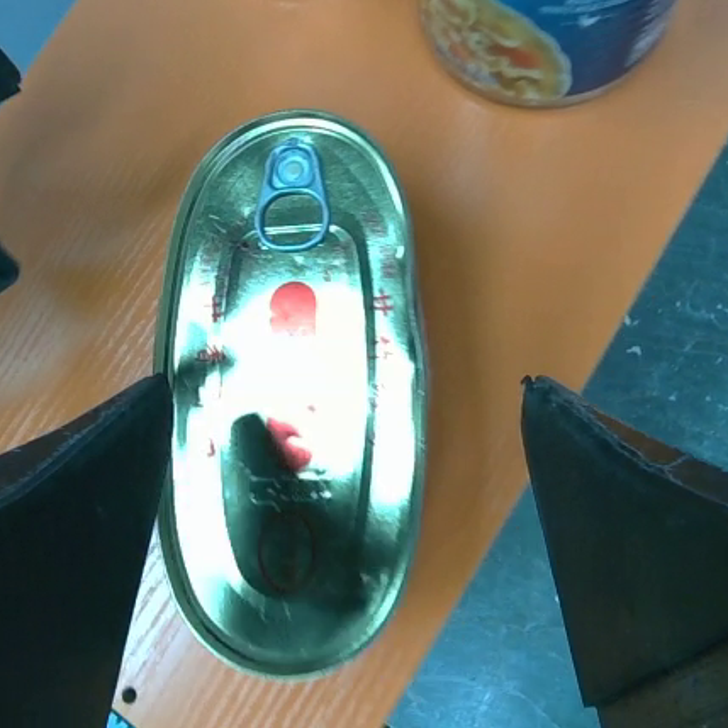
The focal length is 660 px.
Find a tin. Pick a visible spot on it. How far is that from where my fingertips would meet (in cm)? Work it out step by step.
Where the fingertips would meet: pixel (344, 399), depth: about 14.9 cm
Tin: pixel (291, 343), depth: about 17.7 cm
Forward = object depth - fingertip depth = 17.7 - 14.9 = 2.8 cm
Right of the fingertips: about -1.5 cm
Down from the fingertips: about -1.2 cm
Straight-line distance = sqrt(forward^2 + right^2 + down^2) = sqrt(2.8^2 + (-1.5)^2 + (-1.2)^2) = 3.4 cm
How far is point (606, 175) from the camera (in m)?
0.213
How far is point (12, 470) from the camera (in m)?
0.092
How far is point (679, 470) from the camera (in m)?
0.092
